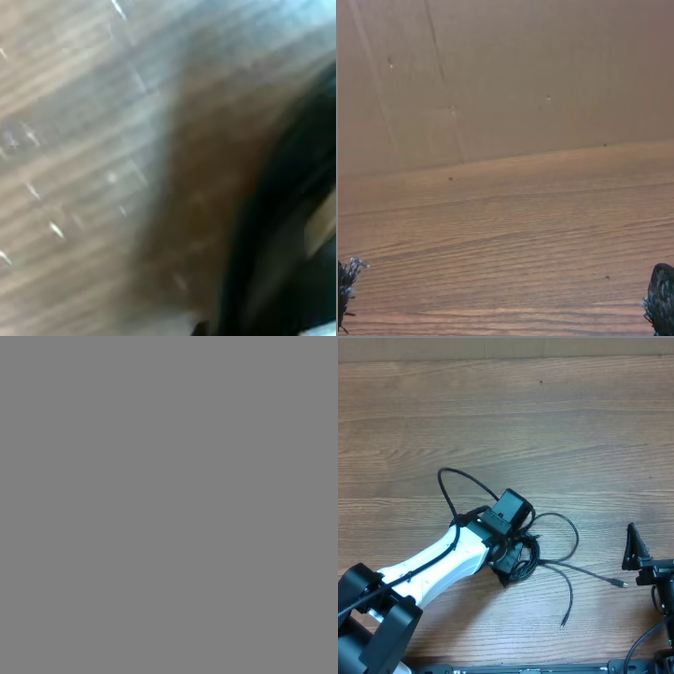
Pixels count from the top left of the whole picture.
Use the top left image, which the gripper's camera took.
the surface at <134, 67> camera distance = 9.8 centimetres.
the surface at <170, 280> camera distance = 10.7 centimetres.
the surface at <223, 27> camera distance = 9.3 centimetres.
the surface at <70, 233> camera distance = 10.9 centimetres.
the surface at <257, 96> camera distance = 9.5 centimetres.
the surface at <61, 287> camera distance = 11.2 centimetres.
